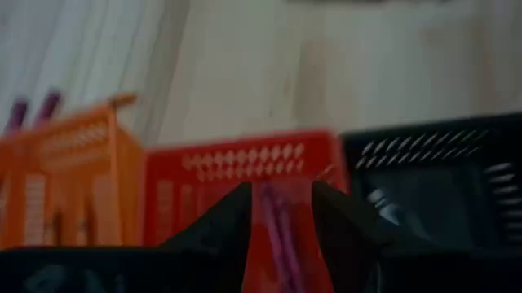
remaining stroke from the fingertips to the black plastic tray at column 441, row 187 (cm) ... 6.1
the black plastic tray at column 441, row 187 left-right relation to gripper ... right
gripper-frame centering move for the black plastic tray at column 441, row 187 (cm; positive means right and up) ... 11.0, -3.0
